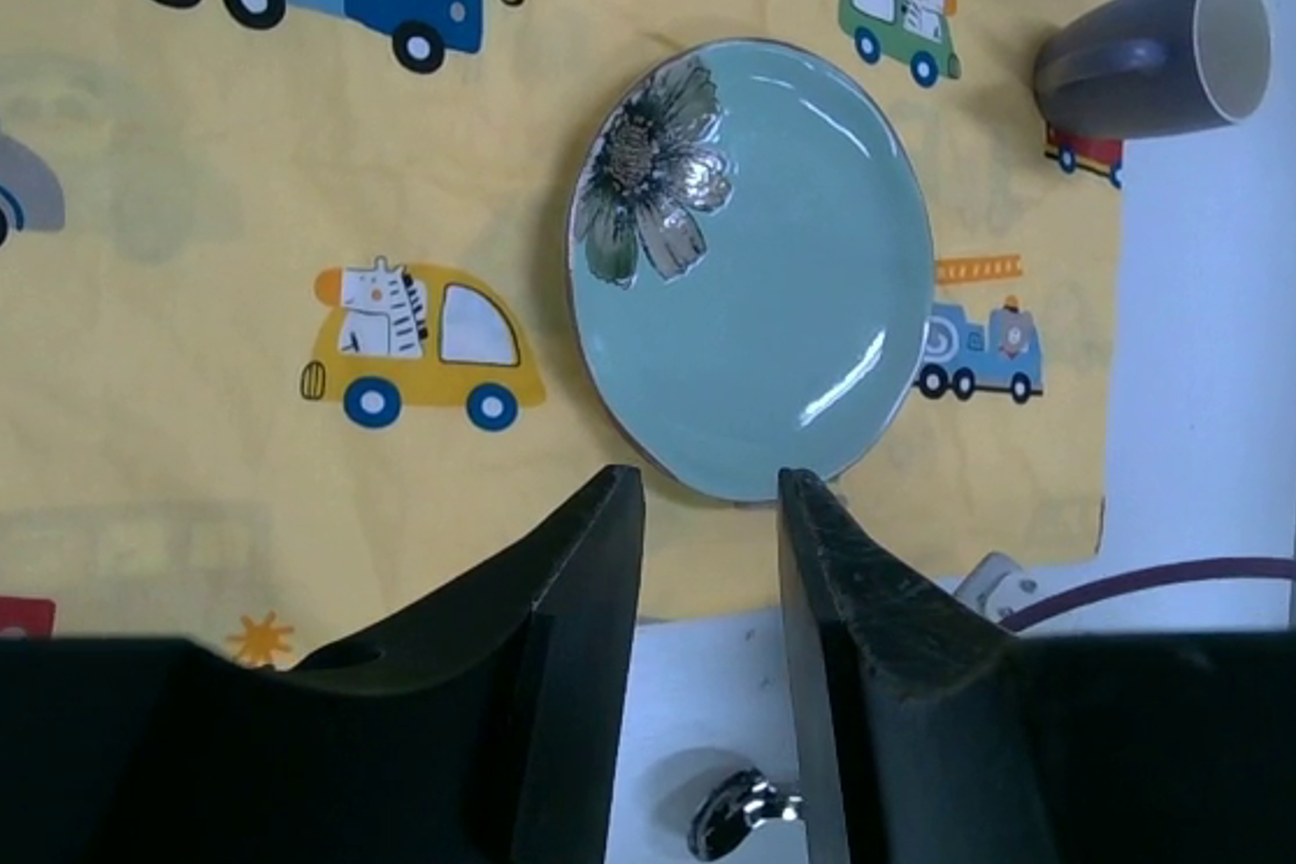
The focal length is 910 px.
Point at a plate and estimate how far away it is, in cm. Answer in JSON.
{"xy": [751, 254], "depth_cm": 40.5}
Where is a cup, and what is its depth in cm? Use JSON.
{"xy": [1169, 59], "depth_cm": 44.2}
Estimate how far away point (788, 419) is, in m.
0.42
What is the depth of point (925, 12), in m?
0.47
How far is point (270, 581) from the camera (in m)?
0.30
